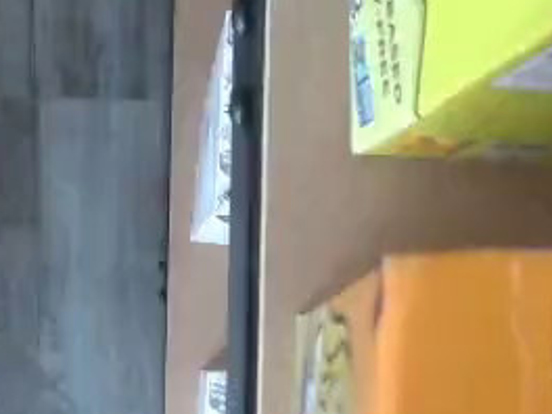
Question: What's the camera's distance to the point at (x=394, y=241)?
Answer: 25.8 cm

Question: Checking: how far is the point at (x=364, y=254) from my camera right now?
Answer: 25.7 cm

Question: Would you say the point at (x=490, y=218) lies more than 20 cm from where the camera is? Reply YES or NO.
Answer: YES

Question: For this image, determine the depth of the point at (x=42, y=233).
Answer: 97.1 cm

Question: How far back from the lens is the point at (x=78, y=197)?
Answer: 97.9 cm

